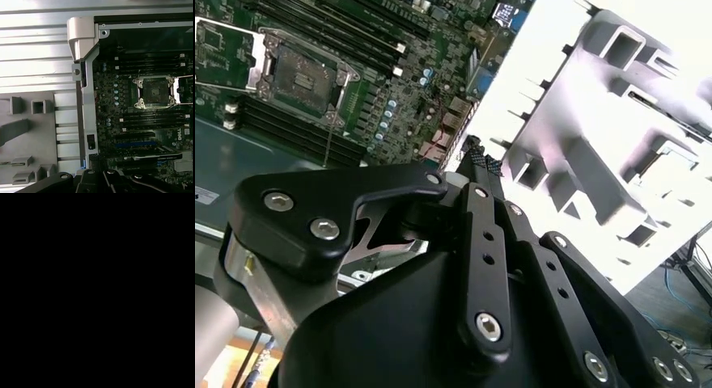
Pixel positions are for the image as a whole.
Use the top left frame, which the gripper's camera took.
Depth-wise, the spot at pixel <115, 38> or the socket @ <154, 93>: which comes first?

Pretty sure it's the spot at pixel <115, 38>.

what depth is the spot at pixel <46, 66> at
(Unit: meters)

It's about 0.376 meters away.

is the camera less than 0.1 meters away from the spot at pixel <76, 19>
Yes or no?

No.

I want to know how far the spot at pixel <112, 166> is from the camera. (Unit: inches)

Maybe 14.1 inches.

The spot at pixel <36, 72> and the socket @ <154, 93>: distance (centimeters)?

I'd say 27.9 centimeters.

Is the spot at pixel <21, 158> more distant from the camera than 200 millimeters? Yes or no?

Yes.

